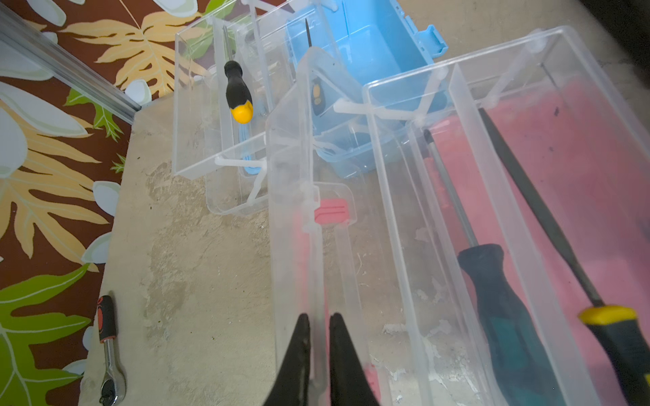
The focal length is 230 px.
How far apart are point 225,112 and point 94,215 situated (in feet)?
1.396

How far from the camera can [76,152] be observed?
45.6 centimetres

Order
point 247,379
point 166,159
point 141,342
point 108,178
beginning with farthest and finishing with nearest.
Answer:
point 108,178, point 166,159, point 141,342, point 247,379

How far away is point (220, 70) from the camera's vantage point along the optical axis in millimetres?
282

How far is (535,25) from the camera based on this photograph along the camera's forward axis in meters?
0.329

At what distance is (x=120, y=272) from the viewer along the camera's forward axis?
1.304ft

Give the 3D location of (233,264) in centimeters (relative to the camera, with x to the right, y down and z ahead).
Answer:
(-13.3, 8.9, 33.9)

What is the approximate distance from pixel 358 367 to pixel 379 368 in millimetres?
228

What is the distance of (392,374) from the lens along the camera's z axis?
24.3cm

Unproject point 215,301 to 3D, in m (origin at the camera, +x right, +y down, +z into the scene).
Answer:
(-0.155, 0.138, 0.328)

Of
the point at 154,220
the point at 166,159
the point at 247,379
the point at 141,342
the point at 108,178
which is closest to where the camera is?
the point at 247,379

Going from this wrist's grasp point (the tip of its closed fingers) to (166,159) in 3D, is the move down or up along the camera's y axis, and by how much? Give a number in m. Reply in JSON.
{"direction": "up", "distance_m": 0.126}

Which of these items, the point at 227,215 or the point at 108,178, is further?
the point at 108,178

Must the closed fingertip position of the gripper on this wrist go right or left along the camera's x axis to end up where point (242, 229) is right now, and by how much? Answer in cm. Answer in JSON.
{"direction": "left", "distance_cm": 12.4}

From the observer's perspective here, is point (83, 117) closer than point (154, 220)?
No

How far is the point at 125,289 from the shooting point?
0.383 metres

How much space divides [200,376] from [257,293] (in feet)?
0.401

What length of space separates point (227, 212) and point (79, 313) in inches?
13.25

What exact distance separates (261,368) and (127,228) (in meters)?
0.356

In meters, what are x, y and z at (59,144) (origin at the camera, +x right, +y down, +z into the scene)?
(-0.502, -0.099, 0.433)

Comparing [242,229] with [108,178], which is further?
[108,178]

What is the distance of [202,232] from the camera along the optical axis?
373 mm

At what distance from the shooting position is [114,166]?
0.521m

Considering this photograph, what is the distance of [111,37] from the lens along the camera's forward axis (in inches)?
17.36

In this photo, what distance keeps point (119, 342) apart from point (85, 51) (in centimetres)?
52.2

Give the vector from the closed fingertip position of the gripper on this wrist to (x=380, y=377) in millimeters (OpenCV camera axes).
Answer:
(62, 129, 150)

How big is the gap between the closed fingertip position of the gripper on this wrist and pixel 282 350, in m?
0.034
